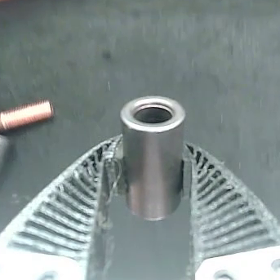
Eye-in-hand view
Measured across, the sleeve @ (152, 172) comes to 0.7 inches.
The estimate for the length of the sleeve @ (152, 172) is 1.6 inches.
